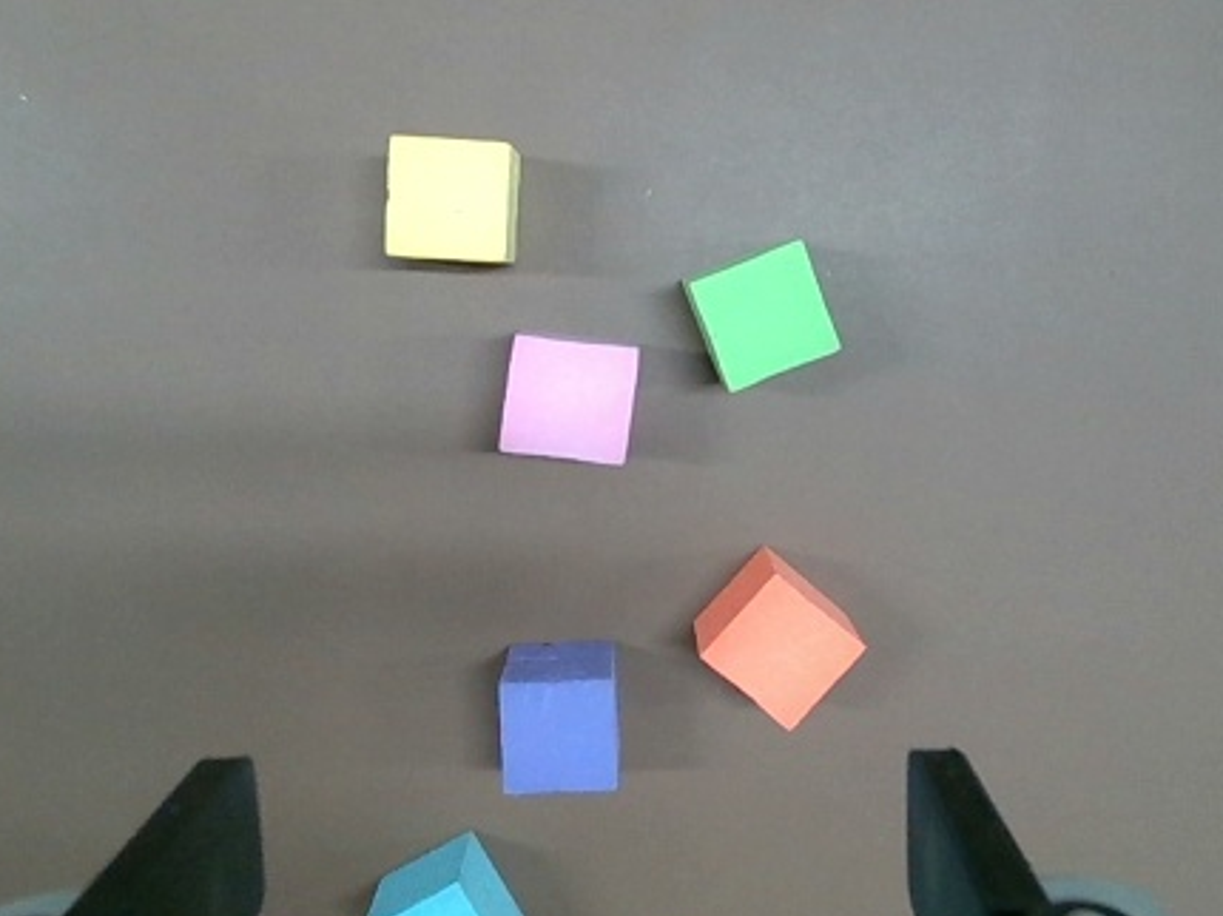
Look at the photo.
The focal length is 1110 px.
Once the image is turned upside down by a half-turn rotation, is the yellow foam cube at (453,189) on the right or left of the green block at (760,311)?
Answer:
right
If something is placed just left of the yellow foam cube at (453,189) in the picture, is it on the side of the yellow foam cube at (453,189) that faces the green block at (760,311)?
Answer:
no
